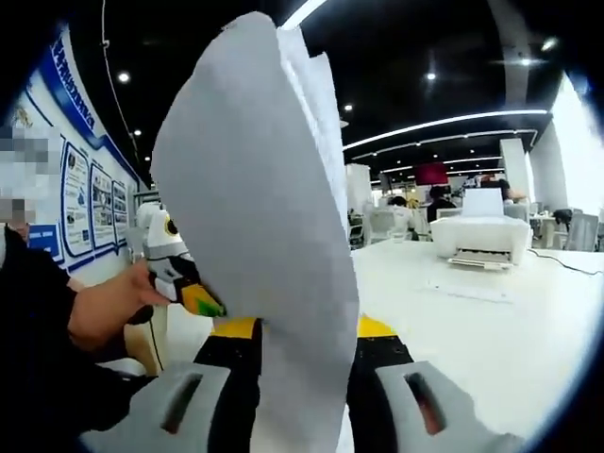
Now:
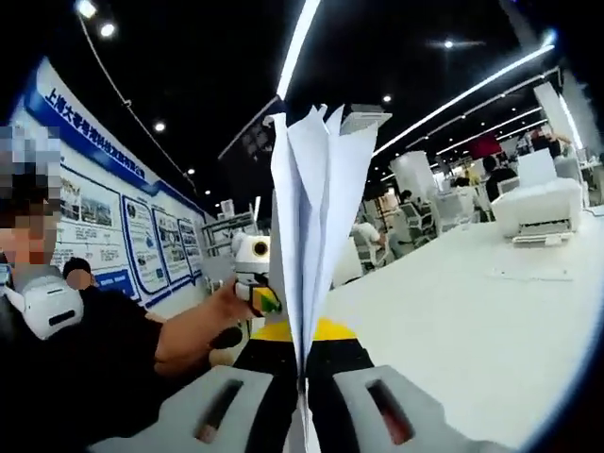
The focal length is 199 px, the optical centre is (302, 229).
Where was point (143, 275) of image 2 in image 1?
[70, 234]
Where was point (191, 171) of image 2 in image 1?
[137, 132]
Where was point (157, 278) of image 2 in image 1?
[82, 241]
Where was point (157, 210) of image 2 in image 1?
[95, 166]
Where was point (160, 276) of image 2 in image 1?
[86, 239]
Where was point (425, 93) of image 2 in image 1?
[388, 114]
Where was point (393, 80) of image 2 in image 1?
[359, 92]
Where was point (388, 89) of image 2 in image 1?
[352, 99]
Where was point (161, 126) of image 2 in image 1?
[125, 77]
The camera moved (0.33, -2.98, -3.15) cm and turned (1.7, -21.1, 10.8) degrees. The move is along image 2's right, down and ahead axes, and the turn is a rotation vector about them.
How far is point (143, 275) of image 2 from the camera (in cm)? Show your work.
Same point in image 1: (70, 234)
Lens distortion: too large to triangulate
Depth ≈ 155.1 cm
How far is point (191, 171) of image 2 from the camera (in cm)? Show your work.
Same point in image 1: (137, 132)
Lens distortion: too large to triangulate
Depth ≈ 346.4 cm
